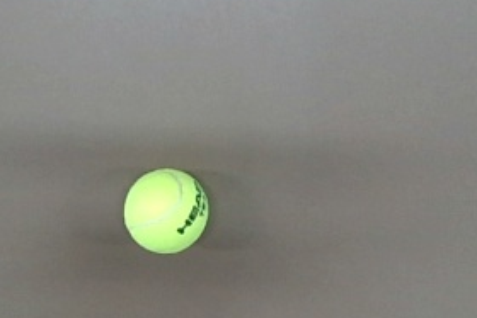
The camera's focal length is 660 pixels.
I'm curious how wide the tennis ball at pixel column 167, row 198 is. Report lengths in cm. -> 6.2 cm
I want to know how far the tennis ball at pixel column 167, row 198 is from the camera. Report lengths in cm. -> 48.6 cm
